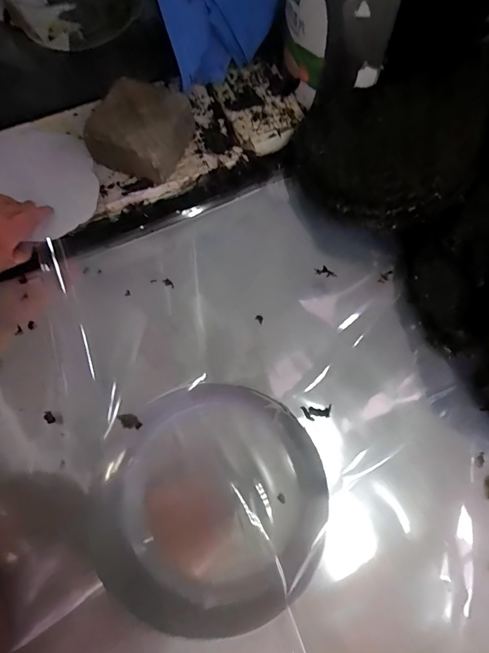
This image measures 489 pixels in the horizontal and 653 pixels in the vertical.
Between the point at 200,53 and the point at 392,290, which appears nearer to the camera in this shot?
the point at 392,290

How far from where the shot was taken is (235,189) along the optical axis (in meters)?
0.510

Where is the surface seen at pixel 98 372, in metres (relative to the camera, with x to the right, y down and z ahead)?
(-0.196, 0.062, 0.541)

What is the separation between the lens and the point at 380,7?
428 millimetres

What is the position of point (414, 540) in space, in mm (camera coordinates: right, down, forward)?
(157, 197, 370)

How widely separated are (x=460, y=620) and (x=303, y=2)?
2.059 ft

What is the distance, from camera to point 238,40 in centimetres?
54.1

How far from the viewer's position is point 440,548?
1.193 feet

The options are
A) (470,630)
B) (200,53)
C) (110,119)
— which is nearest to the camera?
(470,630)

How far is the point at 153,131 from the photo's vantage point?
47.7 centimetres

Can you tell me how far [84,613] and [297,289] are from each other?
41.7cm

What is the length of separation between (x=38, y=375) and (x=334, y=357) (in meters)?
0.385

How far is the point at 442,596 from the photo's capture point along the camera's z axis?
0.350 metres

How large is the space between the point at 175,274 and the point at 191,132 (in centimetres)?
19.1

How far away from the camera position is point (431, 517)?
1.234 feet

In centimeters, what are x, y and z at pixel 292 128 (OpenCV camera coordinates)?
(6.3, -26.2, 53.3)

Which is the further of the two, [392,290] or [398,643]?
[392,290]

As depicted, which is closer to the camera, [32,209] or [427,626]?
[427,626]

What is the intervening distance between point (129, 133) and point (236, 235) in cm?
16.9

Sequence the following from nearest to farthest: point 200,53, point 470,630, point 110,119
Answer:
1. point 470,630
2. point 110,119
3. point 200,53

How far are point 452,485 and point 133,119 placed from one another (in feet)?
1.701

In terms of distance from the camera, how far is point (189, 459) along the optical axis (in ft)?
1.446

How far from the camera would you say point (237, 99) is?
547 millimetres
